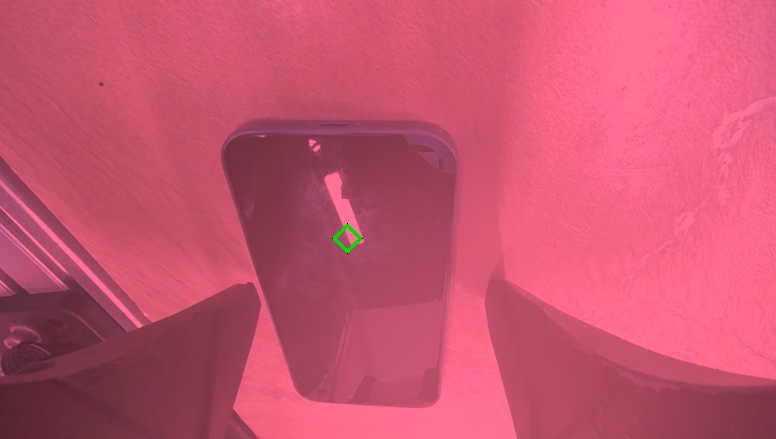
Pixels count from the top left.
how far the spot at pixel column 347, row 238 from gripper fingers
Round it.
3 centimetres
